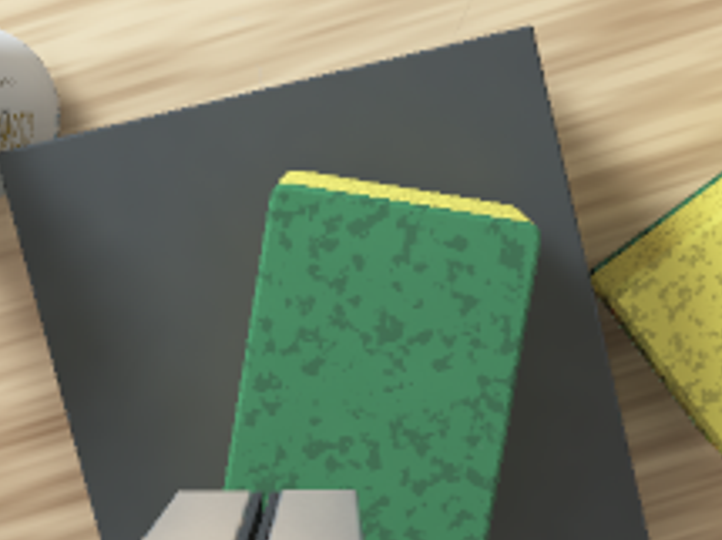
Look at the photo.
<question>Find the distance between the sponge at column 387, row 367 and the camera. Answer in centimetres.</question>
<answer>24.4 cm</answer>
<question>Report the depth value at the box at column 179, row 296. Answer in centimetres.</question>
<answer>28.1 cm</answer>
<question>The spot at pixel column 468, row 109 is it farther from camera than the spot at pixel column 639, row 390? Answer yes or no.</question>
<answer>no</answer>
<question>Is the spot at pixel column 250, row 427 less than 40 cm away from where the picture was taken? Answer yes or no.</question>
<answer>yes</answer>
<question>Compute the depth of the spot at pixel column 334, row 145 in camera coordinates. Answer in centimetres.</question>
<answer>27.5 cm</answer>
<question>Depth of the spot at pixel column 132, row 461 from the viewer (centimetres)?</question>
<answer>28.8 cm</answer>
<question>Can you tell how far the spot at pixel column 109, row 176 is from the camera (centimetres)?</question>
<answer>27.7 cm</answer>
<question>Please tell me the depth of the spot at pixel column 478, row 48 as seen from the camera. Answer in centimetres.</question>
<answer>27.1 cm</answer>
